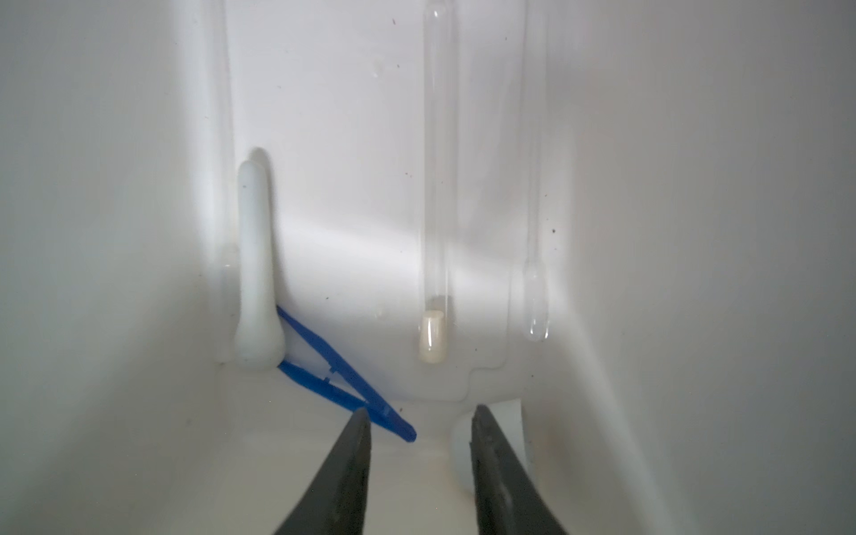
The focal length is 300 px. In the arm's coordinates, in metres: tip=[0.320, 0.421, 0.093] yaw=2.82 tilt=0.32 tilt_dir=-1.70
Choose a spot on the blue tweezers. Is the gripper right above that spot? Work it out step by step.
Blue tweezers: at (383, 413)
Where the gripper would land: (420, 331)
Gap right in the picture ≈ -0.022 m
Gap up in the picture ≈ -0.048 m
Picture right, in the arm's axes = (cos(yaw), sin(yaw)) = (cos(2.82), sin(2.82)) = (-0.949, 0.316)
Picture up, in the arm's axes = (-sin(yaw), cos(yaw)) = (-0.316, -0.949)
Move = gap right × picture right + gap up × picture up = -0.022 × (-0.949, 0.316) + (-0.048) × (-0.316, -0.949) = (0.036, 0.039) m
Goal = tip + move = (0.320, 0.421) + (0.036, 0.039) = (0.356, 0.460) m
Distance to move = √(0.036² + 0.039²) = 0.053 m
Lined up (within 0.02 m)? 0.053 ≥ 0.02, so no
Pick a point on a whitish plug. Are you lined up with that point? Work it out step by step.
Whitish plug: at (434, 338)
Where the gripper would land: (420, 331)
Gap right in the picture ≈ 0.008 m
Gap up in the picture ≈ -0.004 m
Picture right, in the arm's axes = (cos(yaw), sin(yaw)) = (cos(2.82), sin(2.82)) = (-0.949, 0.316)
Picture up, in the arm's axes = (-sin(yaw), cos(yaw)) = (-0.316, -0.949)
Move = gap right × picture right + gap up × picture up = 0.008 × (-0.949, 0.316) + (-0.004) × (-0.316, -0.949) = (-0.006, 0.006) m
Goal = tip + move = (0.320, 0.421) + (-0.006, 0.006) = (0.314, 0.427) m
Distance to move = √((-0.006)² + 0.006²) = 0.008 m
Lined up (within 0.02 m)? 0.008 < 0.02, so yes
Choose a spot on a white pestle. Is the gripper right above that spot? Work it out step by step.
White pestle: at (253, 278)
Where the gripper would land: (420, 331)
Gap right in the picture ≈ -0.093 m
Gap up in the picture ≈ 0.028 m
Picture right, in the arm's axes = (cos(yaw), sin(yaw)) = (cos(2.82), sin(2.82)) = (-0.949, 0.316)
Picture up, in the arm's axes = (-sin(yaw), cos(yaw)) = (-0.316, -0.949)
Move = gap right × picture right + gap up × picture up = -0.093 × (-0.949, 0.316) + 0.028 × (-0.316, -0.949) = (0.079, -0.056) m
Goal = tip + move = (0.320, 0.421) + (0.079, -0.056) = (0.399, 0.365) m
Distance to move = √(0.079² + (-0.056)²) = 0.097 m
Lined up (within 0.02 m)? 0.097 ≥ 0.02, so no
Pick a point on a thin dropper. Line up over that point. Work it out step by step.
Thin dropper: at (534, 295)
Where the gripper would land: (420, 331)
Gap right in the picture ≈ 0.062 m
Gap up in the picture ≈ 0.021 m
Picture right, in the arm's axes = (cos(yaw), sin(yaw)) = (cos(2.82), sin(2.82)) = (-0.949, 0.316)
Picture up, in the arm's axes = (-sin(yaw), cos(yaw)) = (-0.316, -0.949)
Move = gap right × picture right + gap up × picture up = 0.062 × (-0.949, 0.316) + 0.021 × (-0.316, -0.949) = (-0.065, 0.000) m
Goal = tip + move = (0.320, 0.421) + (-0.065, 0.000) = (0.255, 0.421) m
Distance to move = √((-0.065)² + 0.000²) = 0.065 m
Lined up before the move (within 0.02 m)? 0.065 ≥ 0.02, so no
